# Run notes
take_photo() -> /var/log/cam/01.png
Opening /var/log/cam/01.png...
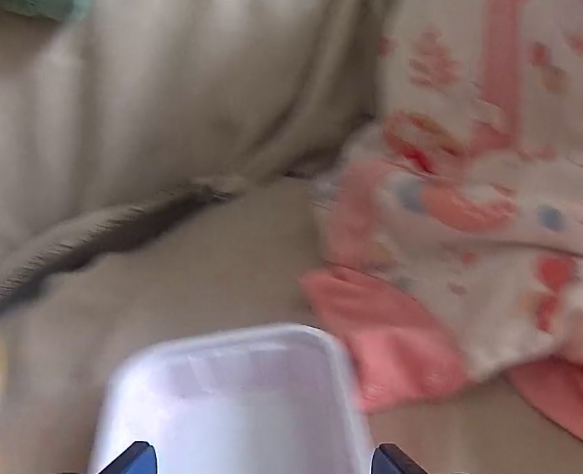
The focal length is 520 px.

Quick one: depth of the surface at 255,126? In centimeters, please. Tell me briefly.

55.5 cm, roughly.

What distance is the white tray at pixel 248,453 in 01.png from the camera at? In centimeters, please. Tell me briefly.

24.0 cm, roughly.

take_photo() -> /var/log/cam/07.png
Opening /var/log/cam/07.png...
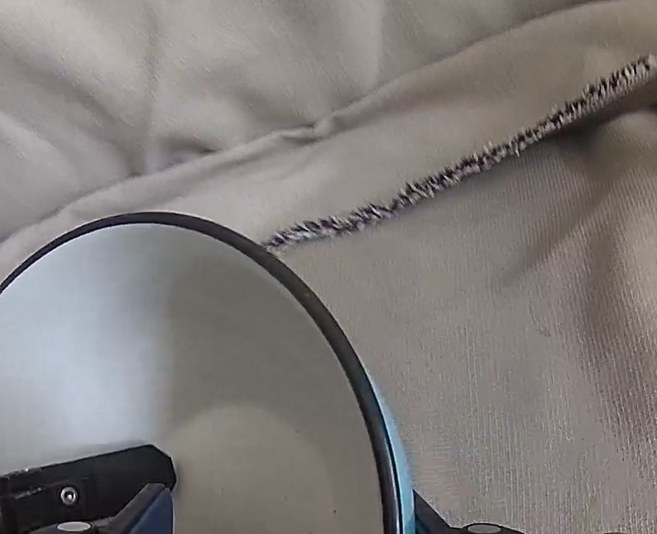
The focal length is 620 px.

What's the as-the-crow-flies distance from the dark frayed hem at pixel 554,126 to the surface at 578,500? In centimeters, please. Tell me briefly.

Just about 15.7 cm.

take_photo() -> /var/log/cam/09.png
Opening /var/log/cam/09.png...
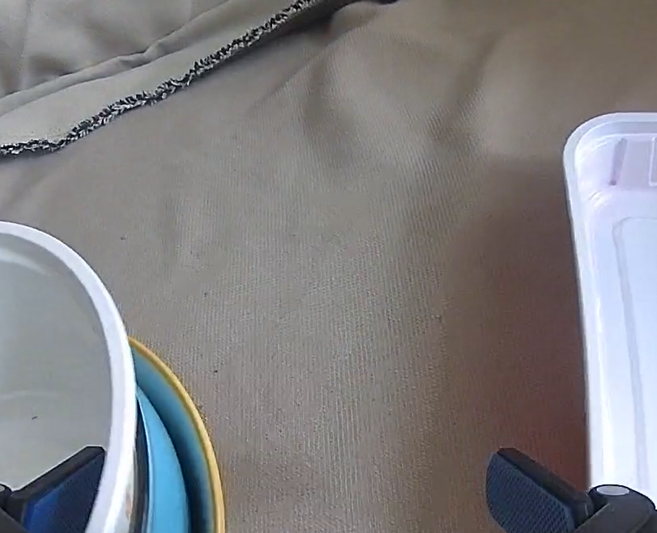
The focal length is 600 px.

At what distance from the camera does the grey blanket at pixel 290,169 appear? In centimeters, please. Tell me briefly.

I'd say 30.0 cm.

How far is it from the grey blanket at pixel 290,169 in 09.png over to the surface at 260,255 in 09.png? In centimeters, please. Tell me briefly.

The distance is about 5.3 cm.

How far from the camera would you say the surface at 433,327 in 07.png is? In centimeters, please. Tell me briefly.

25.2 cm from the camera.

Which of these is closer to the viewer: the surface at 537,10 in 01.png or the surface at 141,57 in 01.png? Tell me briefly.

Should be the surface at 537,10 in 01.png.

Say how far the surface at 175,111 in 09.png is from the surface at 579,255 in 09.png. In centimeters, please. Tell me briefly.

They're about 27.7 cm apart.

